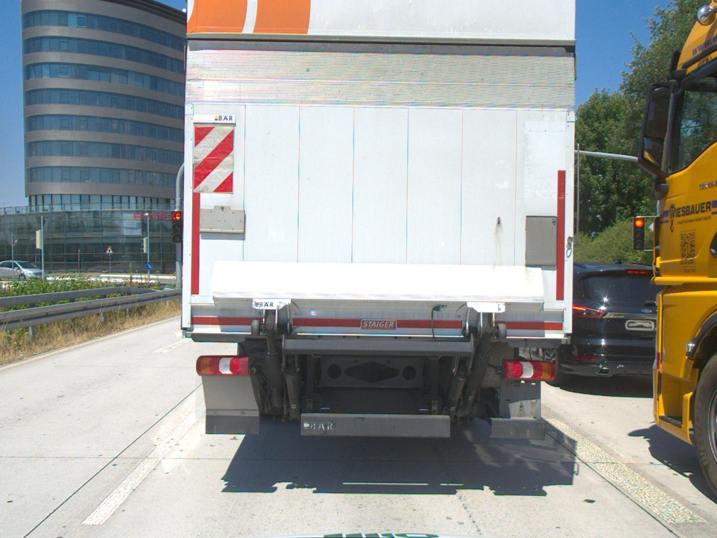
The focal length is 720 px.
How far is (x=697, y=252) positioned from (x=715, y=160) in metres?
0.66

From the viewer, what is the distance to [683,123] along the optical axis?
586 cm

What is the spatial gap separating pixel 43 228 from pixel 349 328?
158 ft

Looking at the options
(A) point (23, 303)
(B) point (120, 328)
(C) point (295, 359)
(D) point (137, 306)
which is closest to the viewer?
(C) point (295, 359)

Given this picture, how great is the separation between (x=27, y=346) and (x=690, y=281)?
10.9m

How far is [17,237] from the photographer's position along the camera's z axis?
38502 mm

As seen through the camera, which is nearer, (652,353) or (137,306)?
(652,353)

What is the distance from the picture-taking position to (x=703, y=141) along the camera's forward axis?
5.69 meters

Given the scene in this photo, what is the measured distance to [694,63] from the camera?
5.61m

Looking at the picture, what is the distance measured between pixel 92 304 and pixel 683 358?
1344 cm

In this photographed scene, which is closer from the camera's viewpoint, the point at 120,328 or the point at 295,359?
the point at 295,359

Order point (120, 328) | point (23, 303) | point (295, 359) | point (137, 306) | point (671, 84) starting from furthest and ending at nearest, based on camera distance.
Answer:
1. point (137, 306)
2. point (120, 328)
3. point (23, 303)
4. point (295, 359)
5. point (671, 84)

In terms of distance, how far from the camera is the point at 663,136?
18.6ft

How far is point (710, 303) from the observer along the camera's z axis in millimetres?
5182

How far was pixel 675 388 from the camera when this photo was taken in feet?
19.3

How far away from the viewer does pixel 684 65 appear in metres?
5.78

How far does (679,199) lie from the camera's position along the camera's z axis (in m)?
5.74

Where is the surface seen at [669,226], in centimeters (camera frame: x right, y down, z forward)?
(253, -33, 594)

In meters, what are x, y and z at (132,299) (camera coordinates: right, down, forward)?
(-5.95, 0.77, 18.91)

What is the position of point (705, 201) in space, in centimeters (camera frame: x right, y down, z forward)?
(253, -47, 534)

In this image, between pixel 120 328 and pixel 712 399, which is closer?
pixel 712 399

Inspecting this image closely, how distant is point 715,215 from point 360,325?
2657mm

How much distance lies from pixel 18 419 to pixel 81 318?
10828 millimetres
